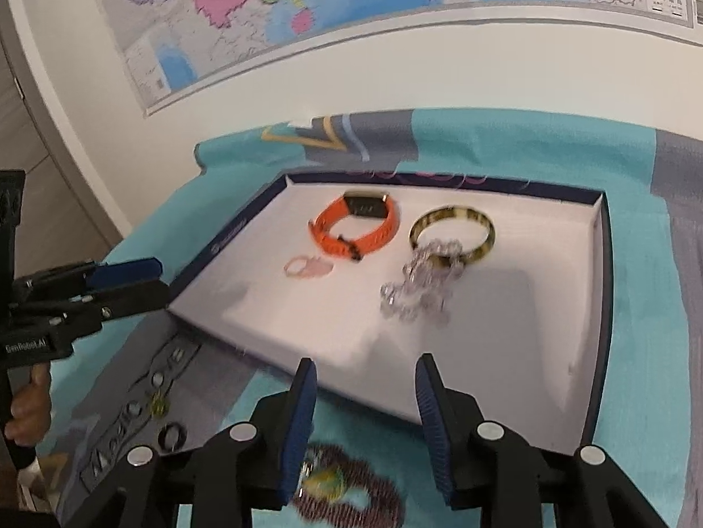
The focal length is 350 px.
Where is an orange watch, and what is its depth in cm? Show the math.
Position in the image: (367, 204)
Opposite edges: (322, 250), (392, 199)
Size in the image = sqrt((392 - 322)^2 + (250 - 199)^2) = 87 px
Actual size ≈ 6.7 cm
Depth = focal length * actual size / size in the image = 350 * 6.7 / 87 = 27.0 cm
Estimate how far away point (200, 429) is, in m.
0.19
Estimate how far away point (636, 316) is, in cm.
15.8
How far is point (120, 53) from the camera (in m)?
0.49
